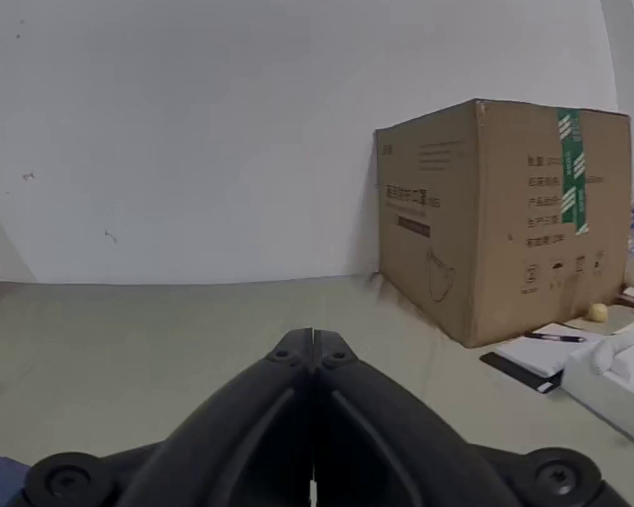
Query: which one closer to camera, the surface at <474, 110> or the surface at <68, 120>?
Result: The surface at <474, 110>
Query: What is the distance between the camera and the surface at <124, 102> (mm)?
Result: 984 mm
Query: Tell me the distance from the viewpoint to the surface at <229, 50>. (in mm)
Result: 1009 mm
